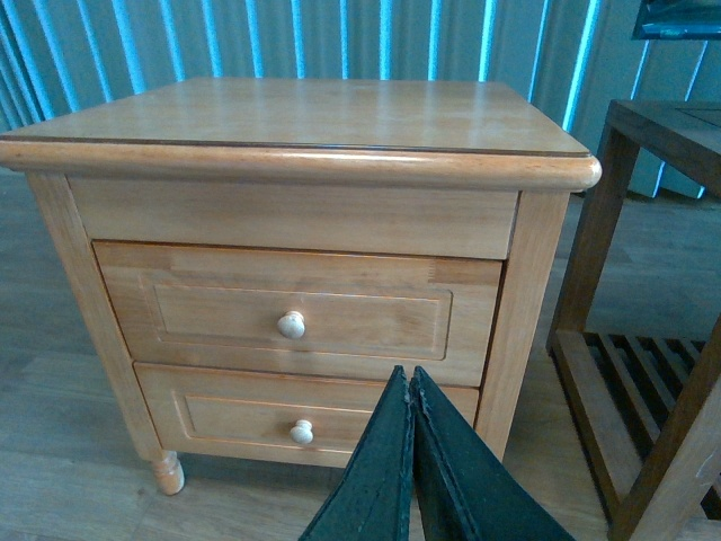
The z-distance from the camera to the drawer @ (296,306) is 42.5 cm.
Of the spot at pixel (77,432) and the spot at pixel (685,396), the more remote from the camera is the spot at pixel (77,432).
Along the optical axis, the spot at pixel (624,352) is offset behind the spot at pixel (400,399) by 77.6 cm.
The spot at pixel (400,399) lies at a distance from the drawer @ (296,306) of about 34.7 cm.
The spot at pixel (171,342) appears at a camera distance of 46.9 cm.
Relative to the camera, the spot at pixel (410,442) sits at a depth of 7.7 cm.
The distance from the spot at pixel (423,401) to the spot at pixel (77,432) is 86.4 cm.
